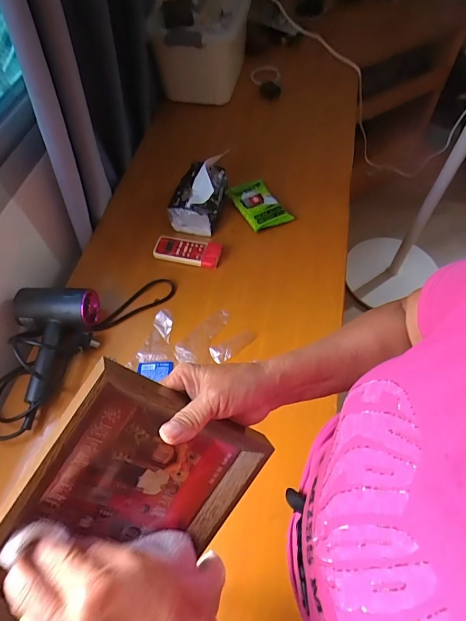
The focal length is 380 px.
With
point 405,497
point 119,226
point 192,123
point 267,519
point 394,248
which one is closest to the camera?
point 405,497

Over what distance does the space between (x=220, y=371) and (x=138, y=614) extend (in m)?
0.172

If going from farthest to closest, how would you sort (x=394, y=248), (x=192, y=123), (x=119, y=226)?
(x=394, y=248)
(x=192, y=123)
(x=119, y=226)

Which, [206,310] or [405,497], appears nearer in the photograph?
[405,497]

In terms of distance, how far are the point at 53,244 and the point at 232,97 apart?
642mm

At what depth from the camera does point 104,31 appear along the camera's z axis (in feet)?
2.252

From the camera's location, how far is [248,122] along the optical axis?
115.1cm

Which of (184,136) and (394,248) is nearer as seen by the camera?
(184,136)

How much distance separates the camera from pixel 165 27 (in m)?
0.879

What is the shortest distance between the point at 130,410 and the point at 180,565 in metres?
0.147

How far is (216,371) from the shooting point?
32.0cm

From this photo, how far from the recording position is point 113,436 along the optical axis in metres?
0.303

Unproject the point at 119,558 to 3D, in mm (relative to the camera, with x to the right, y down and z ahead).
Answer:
(-83, 181, 277)

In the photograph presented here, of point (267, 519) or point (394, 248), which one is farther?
point (394, 248)

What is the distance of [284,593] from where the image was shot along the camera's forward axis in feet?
1.586

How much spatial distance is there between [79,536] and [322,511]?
0.670 feet

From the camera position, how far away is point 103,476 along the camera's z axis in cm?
31.0

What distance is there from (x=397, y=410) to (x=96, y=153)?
0.730 metres

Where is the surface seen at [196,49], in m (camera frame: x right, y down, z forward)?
(-0.085, -0.614, 0.889)

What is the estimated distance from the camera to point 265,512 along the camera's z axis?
52.0 cm

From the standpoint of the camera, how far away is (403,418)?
25.4cm

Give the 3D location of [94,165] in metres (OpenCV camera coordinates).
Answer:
(-0.277, -0.288, 0.753)

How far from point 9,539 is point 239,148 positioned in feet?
4.118
